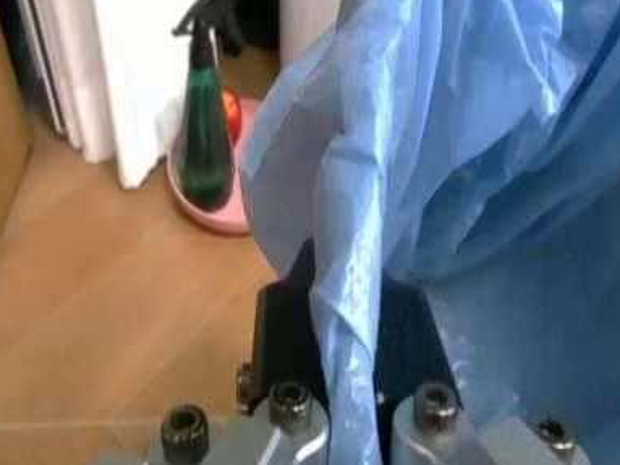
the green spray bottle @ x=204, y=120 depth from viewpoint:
67.5 centimetres.
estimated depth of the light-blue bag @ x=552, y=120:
16.8 centimetres.
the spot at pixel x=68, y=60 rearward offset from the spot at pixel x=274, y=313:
57.6 centimetres.
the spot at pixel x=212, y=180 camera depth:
71.2 centimetres.
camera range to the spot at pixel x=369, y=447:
9.2 centimetres.
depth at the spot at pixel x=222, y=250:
70.7 centimetres.
